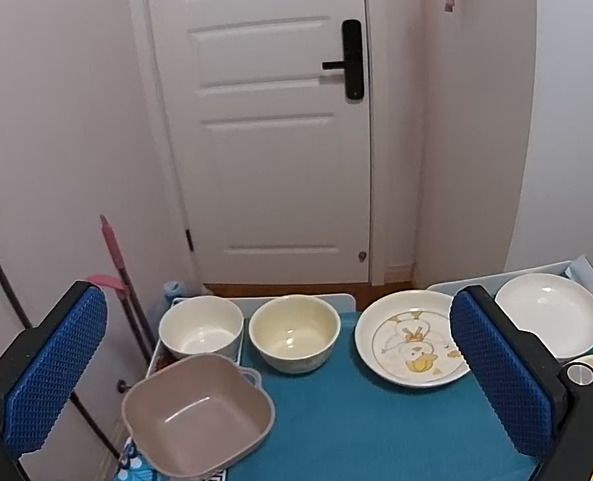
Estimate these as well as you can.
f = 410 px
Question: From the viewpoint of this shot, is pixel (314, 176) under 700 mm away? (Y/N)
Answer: N.

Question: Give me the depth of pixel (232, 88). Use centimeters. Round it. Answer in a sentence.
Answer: Pixel (232, 88) has a depth from the camera of 132 cm.

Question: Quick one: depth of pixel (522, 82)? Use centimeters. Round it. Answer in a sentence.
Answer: Pixel (522, 82) is at a depth of 57 cm.

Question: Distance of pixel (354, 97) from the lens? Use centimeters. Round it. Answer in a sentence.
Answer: The distance between the lens and pixel (354, 97) is 131 cm.

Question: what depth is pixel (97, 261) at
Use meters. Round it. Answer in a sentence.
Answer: Pixel (97, 261) is at a depth of 1.02 m.

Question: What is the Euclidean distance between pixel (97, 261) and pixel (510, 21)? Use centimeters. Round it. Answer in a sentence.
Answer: The distance separating pixel (97, 261) and pixel (510, 21) is roughly 112 cm.

